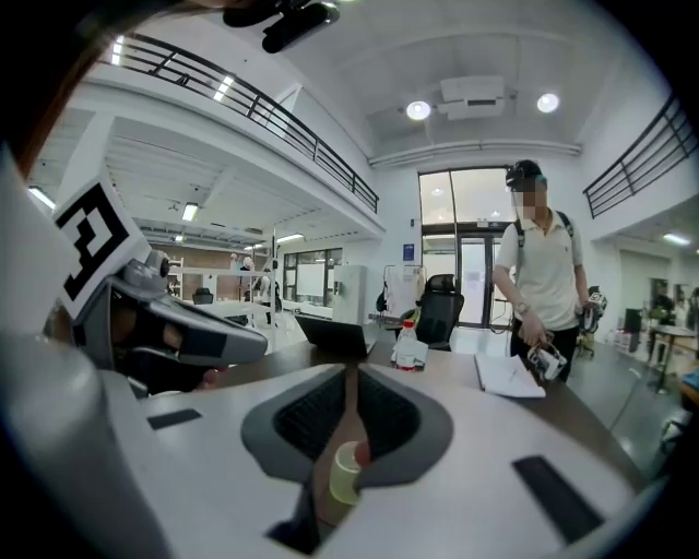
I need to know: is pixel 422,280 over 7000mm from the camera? No.
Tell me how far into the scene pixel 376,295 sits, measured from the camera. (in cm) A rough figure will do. The camera is 433cm from pixel 376,295.
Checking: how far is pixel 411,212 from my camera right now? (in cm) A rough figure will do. Looks like 390cm.
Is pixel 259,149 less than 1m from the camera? No.
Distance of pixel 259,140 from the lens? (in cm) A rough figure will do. 131cm or so.
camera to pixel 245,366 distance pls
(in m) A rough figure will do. About 0.53m from the camera.
